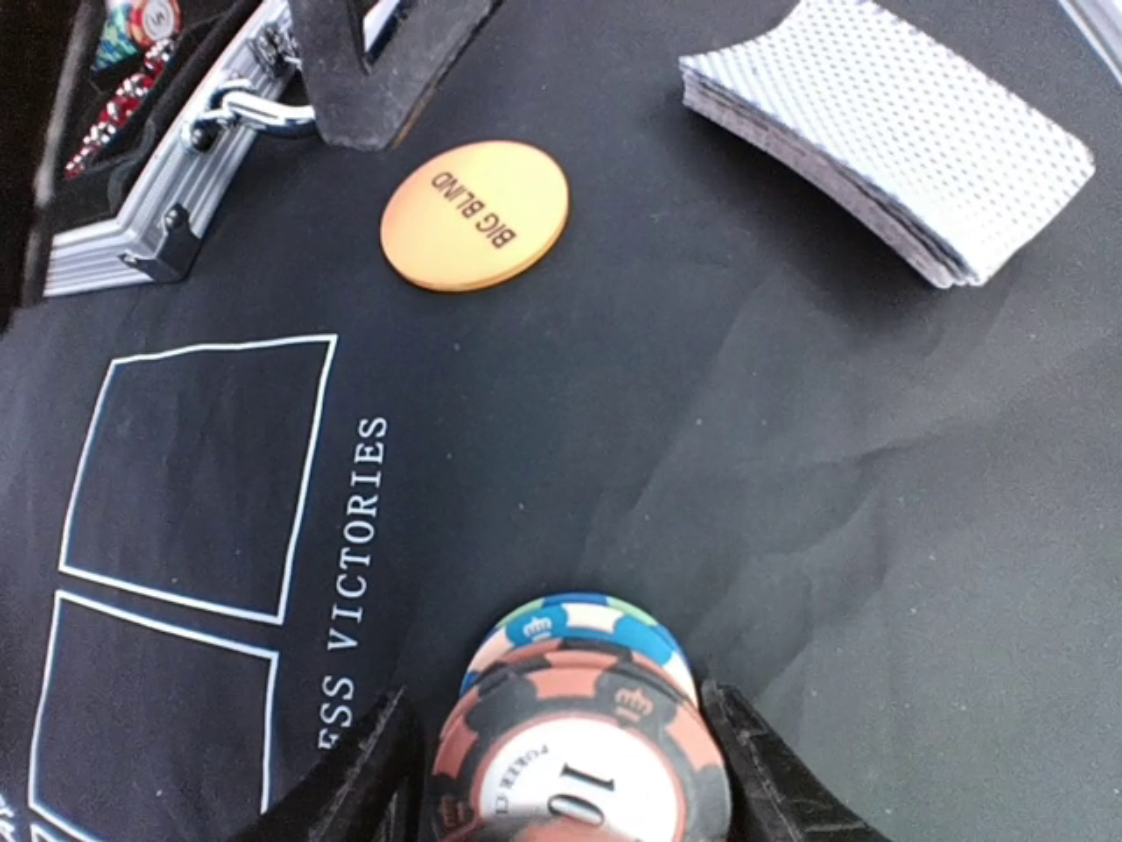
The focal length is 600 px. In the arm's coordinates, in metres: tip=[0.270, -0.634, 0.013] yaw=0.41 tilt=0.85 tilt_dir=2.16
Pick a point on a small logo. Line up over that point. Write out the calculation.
Small logo: at (633, 702)
Going straight down, the gripper lands at: (557, 715)
Offset right in the picture ≈ 0.015 m
Offset up in the picture ≈ 0.004 m
Picture right, in the arm's axes = (cos(yaw), sin(yaw)) = (cos(0.41), sin(0.41)) = (0.917, 0.399)
Picture up, in the arm's axes = (-sin(yaw), cos(yaw)) = (-0.399, 0.917)
Move = offset right × picture right + offset up × picture up = 0.015 × (0.917, 0.399) + 0.004 × (-0.399, 0.917) = (0.012, 0.010) m
Goal = tip + move = (0.270, -0.634) + (0.012, 0.010) = (0.282, -0.624) m
Length of the move = √(0.012² + 0.010²) = 0.016 m
Lined up before the move (within 0.02 m)? 0.016 < 0.02, so yes
